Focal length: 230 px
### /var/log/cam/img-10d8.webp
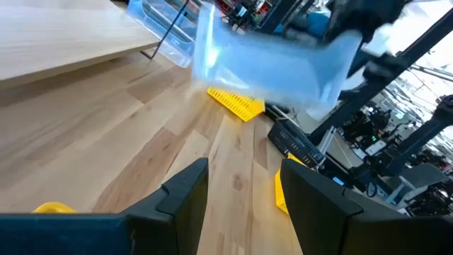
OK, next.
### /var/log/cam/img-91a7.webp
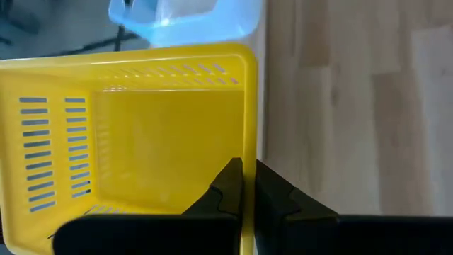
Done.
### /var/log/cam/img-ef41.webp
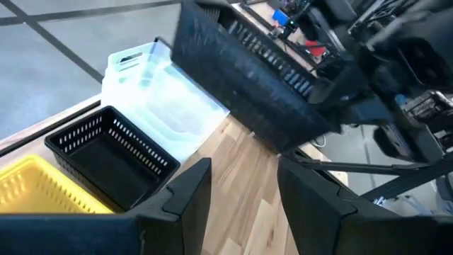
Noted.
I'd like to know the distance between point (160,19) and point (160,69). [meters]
2.529

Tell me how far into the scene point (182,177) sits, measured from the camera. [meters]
0.082

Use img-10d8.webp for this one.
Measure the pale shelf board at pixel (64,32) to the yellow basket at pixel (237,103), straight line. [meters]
0.367

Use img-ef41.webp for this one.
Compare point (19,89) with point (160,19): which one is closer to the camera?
point (19,89)

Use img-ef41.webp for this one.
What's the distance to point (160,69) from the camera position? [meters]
0.487

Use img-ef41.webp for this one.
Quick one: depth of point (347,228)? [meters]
0.057

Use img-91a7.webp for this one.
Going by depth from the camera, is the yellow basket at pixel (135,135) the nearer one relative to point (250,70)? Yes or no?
No

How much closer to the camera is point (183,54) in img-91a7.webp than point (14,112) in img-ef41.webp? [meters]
1.078

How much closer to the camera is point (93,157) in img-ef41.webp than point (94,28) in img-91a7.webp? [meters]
1.590

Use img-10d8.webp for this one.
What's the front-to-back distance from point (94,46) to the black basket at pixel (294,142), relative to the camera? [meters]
0.274

